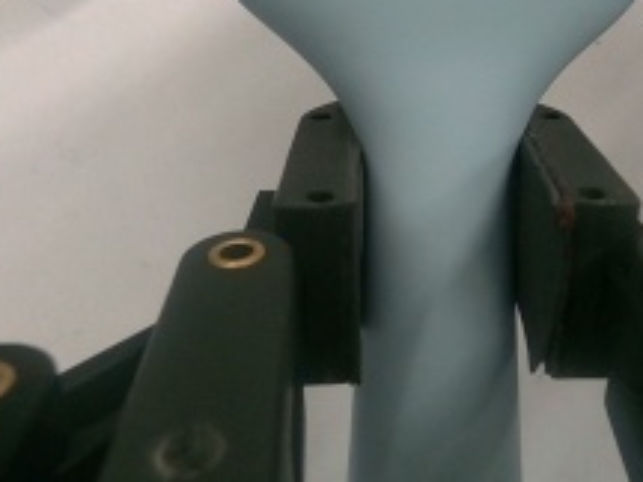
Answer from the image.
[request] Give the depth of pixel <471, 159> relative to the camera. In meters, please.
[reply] 0.091 metres
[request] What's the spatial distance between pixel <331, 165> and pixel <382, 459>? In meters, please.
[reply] 0.044 metres
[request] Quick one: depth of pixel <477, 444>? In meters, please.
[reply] 0.093 metres
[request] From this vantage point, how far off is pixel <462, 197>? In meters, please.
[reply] 0.093 metres
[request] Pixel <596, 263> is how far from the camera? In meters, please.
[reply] 0.077 metres
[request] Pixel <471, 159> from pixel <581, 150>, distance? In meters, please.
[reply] 0.016 metres
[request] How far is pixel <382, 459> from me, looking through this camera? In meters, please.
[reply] 0.096 metres
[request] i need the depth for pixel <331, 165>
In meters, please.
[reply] 0.091 metres
